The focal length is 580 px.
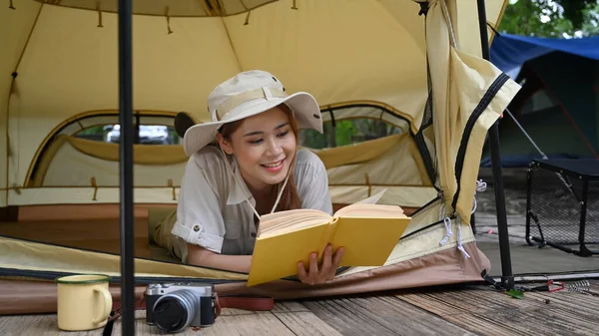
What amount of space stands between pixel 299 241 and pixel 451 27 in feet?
2.25

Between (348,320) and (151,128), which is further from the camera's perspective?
(151,128)

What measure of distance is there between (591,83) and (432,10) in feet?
12.3

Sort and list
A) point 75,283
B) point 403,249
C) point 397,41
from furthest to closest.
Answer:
point 397,41, point 403,249, point 75,283

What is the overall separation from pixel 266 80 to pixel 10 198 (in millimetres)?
1722

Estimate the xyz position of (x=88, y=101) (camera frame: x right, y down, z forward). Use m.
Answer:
(-0.98, -0.31, 2.68)

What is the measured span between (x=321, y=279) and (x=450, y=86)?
1.84 feet

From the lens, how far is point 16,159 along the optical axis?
2562 mm

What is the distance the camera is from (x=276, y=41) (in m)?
2.59

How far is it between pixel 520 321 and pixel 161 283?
684 millimetres

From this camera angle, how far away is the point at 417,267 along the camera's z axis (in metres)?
1.37

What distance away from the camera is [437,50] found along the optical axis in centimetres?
140

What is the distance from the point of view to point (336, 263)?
115 centimetres

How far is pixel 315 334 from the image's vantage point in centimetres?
102

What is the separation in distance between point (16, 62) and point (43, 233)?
2.83 feet

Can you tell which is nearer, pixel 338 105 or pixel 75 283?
pixel 75 283

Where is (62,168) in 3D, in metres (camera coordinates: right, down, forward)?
(-1.08, 0.00, 2.64)

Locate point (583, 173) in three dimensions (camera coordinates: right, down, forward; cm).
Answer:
(97, 2, 197)

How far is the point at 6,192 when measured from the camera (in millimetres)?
2525

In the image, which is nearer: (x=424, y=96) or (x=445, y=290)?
(x=445, y=290)

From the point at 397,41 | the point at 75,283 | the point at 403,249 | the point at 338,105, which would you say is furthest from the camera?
the point at 338,105

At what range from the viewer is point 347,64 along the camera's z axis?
2.48 m

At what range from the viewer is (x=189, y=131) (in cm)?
127
